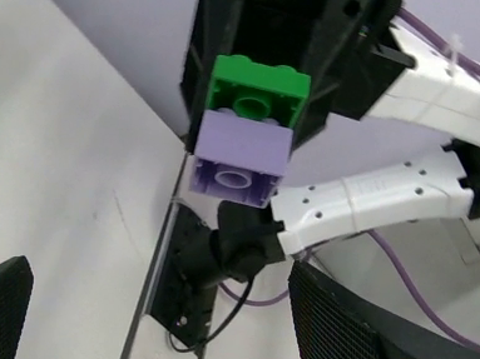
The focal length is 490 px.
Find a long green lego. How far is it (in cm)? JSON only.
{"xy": [261, 91], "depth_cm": 16.3}
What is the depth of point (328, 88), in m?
0.23
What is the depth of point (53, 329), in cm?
44.2
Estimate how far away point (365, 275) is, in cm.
107.2
